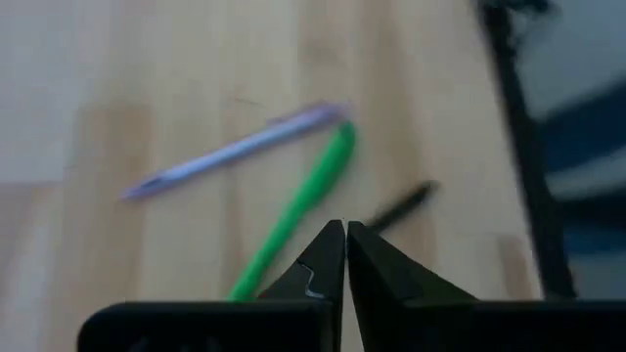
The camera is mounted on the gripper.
relative depth the spot at pixel (486, 72) wrt the spot at pixel (193, 109) (mm): 33
relative depth the spot at pixel (310, 62) wrt the spot at pixel (73, 260) (mm): 51
relative depth the spot at pixel (490, 20) wrt the spot at pixel (121, 122) (mm): 51
the spot at pixel (393, 130) camera depth (mm): 215
the spot at pixel (121, 122)–the spot at pixel (486, 72) distance (mm): 257
